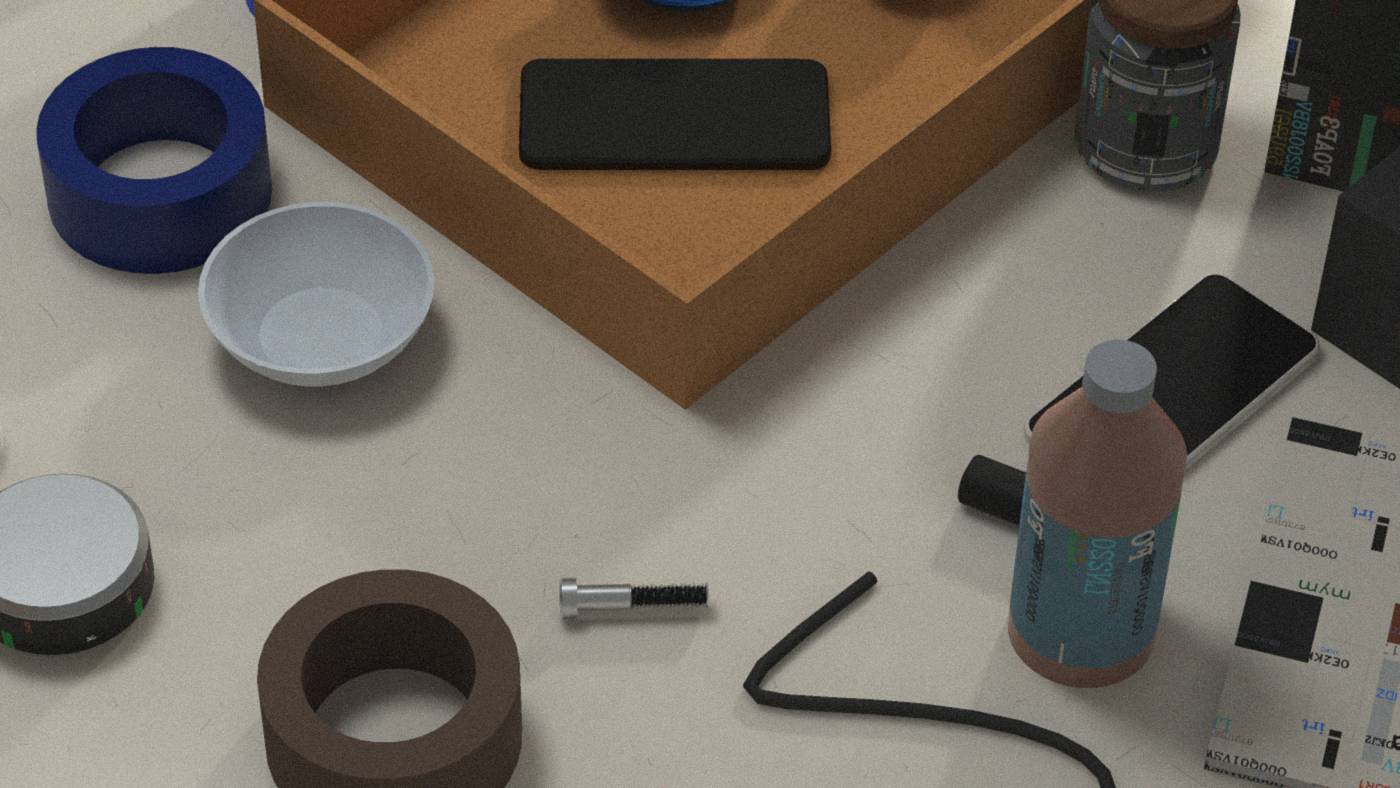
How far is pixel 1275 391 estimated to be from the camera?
176.1 centimetres

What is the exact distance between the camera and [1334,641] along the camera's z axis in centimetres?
165.4

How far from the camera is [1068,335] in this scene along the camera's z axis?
1.79 m

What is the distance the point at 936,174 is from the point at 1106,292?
0.10 metres

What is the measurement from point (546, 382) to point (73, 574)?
0.845 feet

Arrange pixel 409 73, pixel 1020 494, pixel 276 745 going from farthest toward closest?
pixel 409 73 > pixel 1020 494 > pixel 276 745

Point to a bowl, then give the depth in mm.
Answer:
(316, 292), 1796 mm

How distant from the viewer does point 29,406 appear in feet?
5.74

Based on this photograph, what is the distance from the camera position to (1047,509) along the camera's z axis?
1572 mm

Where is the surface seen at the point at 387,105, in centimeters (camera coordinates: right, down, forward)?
(-15.3, -14.2, 179.5)

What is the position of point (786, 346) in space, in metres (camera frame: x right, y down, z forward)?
(0.042, -0.023, 1.782)

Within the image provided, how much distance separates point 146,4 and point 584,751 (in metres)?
0.54

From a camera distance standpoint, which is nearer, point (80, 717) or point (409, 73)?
point (80, 717)

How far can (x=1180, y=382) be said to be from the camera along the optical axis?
1.76m

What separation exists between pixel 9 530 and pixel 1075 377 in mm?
513

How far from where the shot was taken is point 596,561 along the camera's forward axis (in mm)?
1691

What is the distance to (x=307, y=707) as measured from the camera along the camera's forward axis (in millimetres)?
1574

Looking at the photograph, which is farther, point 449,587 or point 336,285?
point 336,285
